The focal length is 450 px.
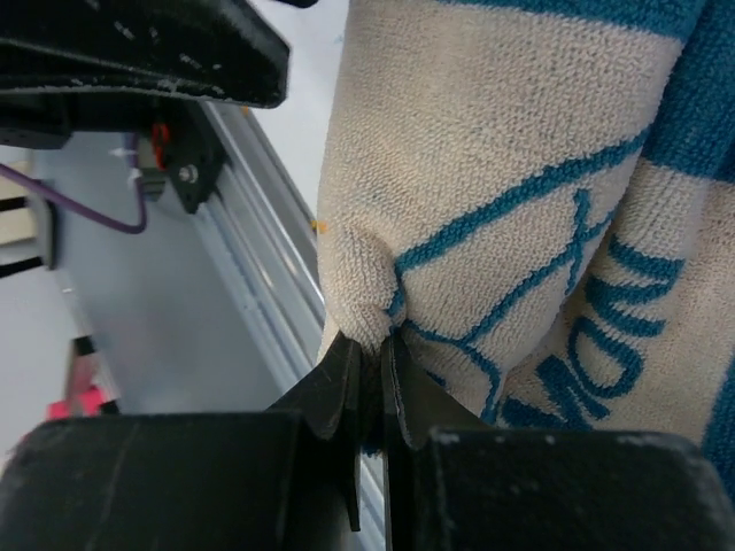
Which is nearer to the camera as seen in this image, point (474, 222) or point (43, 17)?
point (43, 17)

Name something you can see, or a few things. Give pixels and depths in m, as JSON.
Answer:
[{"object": "cream cloth", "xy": [505, 150], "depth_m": 0.097}]

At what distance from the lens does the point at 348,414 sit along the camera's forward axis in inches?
3.10

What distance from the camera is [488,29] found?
0.090 meters

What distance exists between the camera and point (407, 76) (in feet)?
0.336

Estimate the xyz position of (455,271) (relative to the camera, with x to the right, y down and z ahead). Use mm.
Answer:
(19, -3, 111)

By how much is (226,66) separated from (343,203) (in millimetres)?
47

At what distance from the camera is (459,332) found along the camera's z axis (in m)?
0.119

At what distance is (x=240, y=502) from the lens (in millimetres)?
30

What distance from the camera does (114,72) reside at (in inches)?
3.09

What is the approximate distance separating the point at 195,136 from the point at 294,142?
3.83 inches

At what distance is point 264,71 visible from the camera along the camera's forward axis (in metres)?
0.079

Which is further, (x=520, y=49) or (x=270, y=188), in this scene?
(x=270, y=188)

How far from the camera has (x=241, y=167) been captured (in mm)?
297

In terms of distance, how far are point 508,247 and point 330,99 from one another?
0.528 ft

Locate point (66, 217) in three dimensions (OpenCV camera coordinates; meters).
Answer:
(-0.440, -0.092, 0.632)

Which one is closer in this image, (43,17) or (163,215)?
(43,17)

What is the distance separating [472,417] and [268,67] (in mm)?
70
